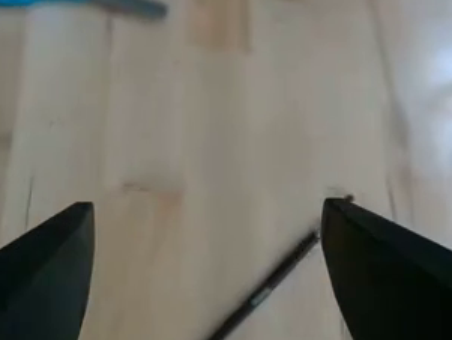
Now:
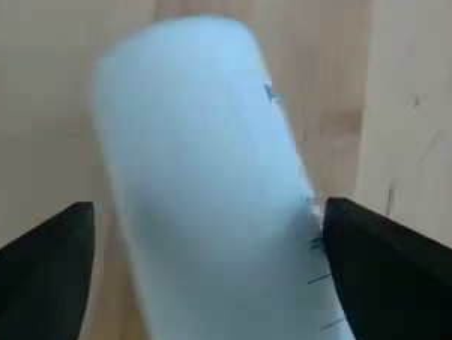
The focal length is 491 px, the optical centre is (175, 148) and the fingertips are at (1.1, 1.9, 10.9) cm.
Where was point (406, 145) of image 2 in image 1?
[42, 153]
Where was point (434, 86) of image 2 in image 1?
[64, 112]
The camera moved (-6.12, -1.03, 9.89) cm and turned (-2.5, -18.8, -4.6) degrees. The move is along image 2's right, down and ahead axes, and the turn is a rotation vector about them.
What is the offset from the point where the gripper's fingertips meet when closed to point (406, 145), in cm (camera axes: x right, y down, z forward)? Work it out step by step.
Same point in image 1: (42, 153)
Lens distortion: small
Corrected for the turn = (42, 153) rotated by (2.5, 18.8, 4.6) degrees = (207, 128)
Shift in x = 207 − 406 = -199 px
Pixels from centre = 207 − 175 = 32 px
Depth = (focal length × move right − pixels from centre × move ahead) / shift = (491 × (-6.12) − 32 × 9.89) / (-199) = (-3004.92 − 316.48) / (-199) = -3321.4 / (-199) = 16.7 cm
Right of the camera = (x − centre x) × depth / focal length = (406 − 175) × 16.7 / 491 = 7.9 cm
Down from the camera = (y − centre y) × depth / focal length = (145 − 148) × 16.7 / 491 = -0.1 cm
Offset = (right, down, depth) − fingertips = (7.9, -0.1, 16.7) − (1.1, 1.9, 10.9) = (6.8, -2.0, 5.8) cm
Would closing now pinch that exact spot? no
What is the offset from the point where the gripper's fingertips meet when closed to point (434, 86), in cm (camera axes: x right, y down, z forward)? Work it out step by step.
Same point in image 1: (64, 112)
Lens distortion: small
Corrected for the turn = (64, 112) rotated by (2.5, 18.8, 4.6) degrees = (231, 89)
Shift in x = 231 − 434 = -203 px
Pixels from centre = 231 − 175 = 56 px
Depth = (focal length × move right − pixels from centre × move ahead) / shift = (491 × (-6.12) − 56 × 9.89) / (-203) = (-3004.92 − 553.84) / (-203) = -3558.76 / (-203) = 17.5 cm
Right of the camera = (x − centre x) × depth / focal length = (434 − 175) × 17.5 / 491 = 9.2 cm
Down from the camera = (y − centre y) × depth / focal length = (86 − 148) × 17.5 / 491 = -2.2 cm
Offset = (right, down, depth) − fingertips = (9.2, -2.2, 17.5) − (1.1, 1.9, 10.9) = (8.1, -4.1, 6.6) cm
Would closing now pinch that exact spot? no
